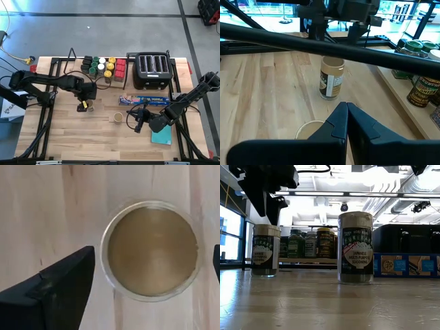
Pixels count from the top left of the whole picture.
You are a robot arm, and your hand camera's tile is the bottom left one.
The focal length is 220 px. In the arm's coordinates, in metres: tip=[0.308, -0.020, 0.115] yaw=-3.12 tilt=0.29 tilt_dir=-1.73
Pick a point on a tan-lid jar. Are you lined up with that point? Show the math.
Tan-lid jar: at (150, 250)
Where the gripper would land: (149, 248)
Gap right in the image ≈ 0.001 m
Gap up in the image ≈ -0.001 m
Image right, in the arm's axes = (cos(yaw), sin(yaw)) = (cos(-3.12), sin(-3.12)) = (-1.000, -0.022)
Image up, in the arm's axes = (-sin(yaw), cos(yaw)) = (0.022, -1.000)
Move = gap right · image right + gap up · image up = 0.001 · (-1.000, -0.022) + (-0.001) · (0.022, -1.000) = (-0.001, 0.001) m
Target = tip + move = (0.308, -0.020) + (-0.001, 0.001) = (0.307, -0.019) m
Length of the move = √((-0.001)² + 0.001²) = 0.001 m
Lined up (within 0.02 m)? 0.001 < 0.02, so yes
